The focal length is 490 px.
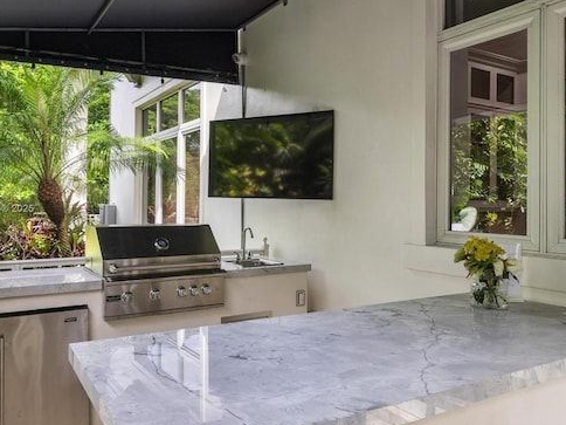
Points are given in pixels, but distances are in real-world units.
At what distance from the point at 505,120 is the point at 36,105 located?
5.21 metres

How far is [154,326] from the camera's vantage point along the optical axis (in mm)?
2882

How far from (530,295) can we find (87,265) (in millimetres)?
2458

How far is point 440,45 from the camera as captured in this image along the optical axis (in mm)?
2697

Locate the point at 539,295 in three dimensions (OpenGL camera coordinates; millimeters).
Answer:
(1086, -352, -2146)

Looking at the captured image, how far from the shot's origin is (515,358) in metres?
1.33

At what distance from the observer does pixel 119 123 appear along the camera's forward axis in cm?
835

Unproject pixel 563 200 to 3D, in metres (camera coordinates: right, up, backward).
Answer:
(1.20, 0.05, -2.17)

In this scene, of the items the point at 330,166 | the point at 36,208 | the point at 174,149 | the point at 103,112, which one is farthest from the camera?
the point at 103,112

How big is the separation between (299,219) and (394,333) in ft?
7.06

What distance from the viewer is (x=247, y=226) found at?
4396mm

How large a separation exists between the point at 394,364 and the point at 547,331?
68 cm

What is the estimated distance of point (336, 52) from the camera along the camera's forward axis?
10.9 ft

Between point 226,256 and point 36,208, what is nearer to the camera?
point 226,256

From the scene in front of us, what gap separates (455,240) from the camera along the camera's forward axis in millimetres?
2612

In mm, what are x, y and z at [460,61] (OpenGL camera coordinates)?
(939, 802, -2661)

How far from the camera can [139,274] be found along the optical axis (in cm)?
282

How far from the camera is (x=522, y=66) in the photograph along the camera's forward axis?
2.35 meters

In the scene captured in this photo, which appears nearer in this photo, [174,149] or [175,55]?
[175,55]

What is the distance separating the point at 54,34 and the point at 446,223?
3.19 meters

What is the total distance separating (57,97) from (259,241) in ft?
11.3

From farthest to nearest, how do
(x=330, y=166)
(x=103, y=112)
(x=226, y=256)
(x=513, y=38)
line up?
1. (x=103, y=112)
2. (x=226, y=256)
3. (x=330, y=166)
4. (x=513, y=38)
